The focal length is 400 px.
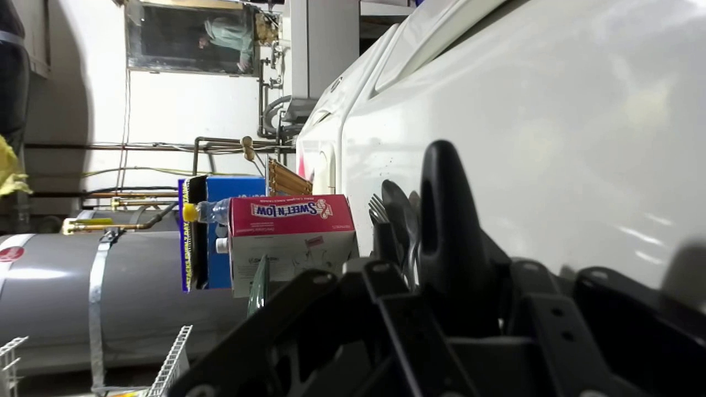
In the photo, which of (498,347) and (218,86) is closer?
(498,347)

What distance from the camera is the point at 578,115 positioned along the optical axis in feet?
0.513

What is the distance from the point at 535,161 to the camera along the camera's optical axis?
18.2 cm

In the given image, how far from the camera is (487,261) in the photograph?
0.406ft

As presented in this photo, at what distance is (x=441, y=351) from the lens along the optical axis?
8.2 cm

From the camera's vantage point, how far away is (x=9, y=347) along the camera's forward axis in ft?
3.001

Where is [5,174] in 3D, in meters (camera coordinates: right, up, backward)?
(-1.409, 0.110, -1.631)

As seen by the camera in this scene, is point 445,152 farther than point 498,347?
Yes

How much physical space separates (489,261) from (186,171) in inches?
93.84

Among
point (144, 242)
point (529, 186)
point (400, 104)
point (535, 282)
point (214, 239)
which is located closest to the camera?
point (535, 282)

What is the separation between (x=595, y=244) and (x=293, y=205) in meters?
0.400

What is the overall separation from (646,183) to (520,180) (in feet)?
0.212

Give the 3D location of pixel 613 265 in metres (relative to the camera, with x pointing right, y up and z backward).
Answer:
(0.090, -0.022, -0.142)

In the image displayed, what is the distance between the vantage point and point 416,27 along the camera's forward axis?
0.411 m

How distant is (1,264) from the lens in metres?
1.242

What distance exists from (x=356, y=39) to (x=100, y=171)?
155.7 cm

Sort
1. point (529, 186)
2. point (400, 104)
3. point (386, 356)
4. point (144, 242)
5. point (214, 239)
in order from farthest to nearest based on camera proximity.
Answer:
point (144, 242)
point (214, 239)
point (400, 104)
point (529, 186)
point (386, 356)

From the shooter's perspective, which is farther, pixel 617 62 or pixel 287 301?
pixel 617 62

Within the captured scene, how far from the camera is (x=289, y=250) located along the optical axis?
49.7 centimetres

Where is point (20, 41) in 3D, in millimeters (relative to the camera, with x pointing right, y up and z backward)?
(-1455, 698, -1759)

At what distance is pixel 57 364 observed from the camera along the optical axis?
1.269m

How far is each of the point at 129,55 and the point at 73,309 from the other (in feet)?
5.218

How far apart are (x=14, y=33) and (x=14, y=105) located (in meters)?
0.309
